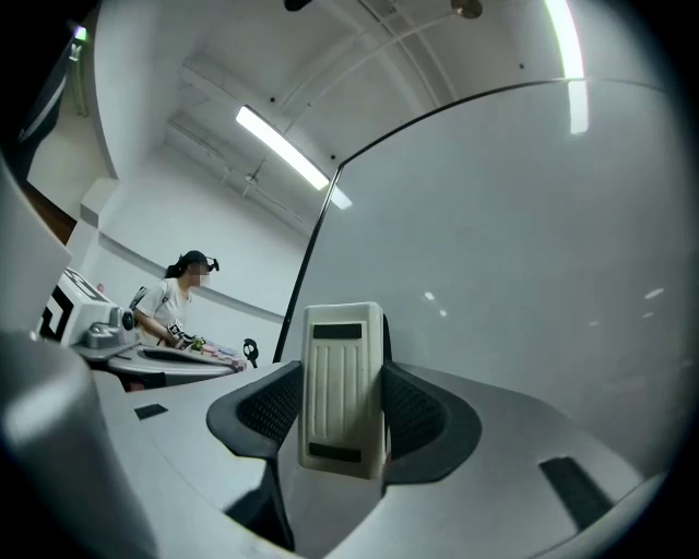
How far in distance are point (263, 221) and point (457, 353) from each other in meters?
2.99

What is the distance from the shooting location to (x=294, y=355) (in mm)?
226

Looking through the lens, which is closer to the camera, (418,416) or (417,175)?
(418,416)

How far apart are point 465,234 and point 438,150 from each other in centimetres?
17.2

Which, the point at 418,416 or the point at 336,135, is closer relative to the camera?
the point at 418,416

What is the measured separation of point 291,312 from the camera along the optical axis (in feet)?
0.91

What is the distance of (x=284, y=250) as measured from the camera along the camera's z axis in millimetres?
2761

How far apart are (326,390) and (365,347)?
3.9 centimetres

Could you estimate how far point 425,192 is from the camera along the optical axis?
0.606ft

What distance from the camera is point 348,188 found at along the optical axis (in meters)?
0.33

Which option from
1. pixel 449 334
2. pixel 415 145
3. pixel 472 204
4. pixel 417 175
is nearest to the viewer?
pixel 449 334

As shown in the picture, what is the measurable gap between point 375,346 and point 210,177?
308.6cm

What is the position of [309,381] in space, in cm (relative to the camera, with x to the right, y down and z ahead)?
(-2.6, 6.8, 9.8)

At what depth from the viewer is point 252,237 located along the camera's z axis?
233.9 cm

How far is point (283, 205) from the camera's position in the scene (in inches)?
97.29

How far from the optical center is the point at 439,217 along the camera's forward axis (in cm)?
15.8

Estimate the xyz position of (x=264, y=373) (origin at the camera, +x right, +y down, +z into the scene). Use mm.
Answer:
(-47, 54, 80)

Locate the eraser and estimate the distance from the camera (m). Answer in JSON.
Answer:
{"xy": [343, 389], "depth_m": 0.094}

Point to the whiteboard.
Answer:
(512, 251)
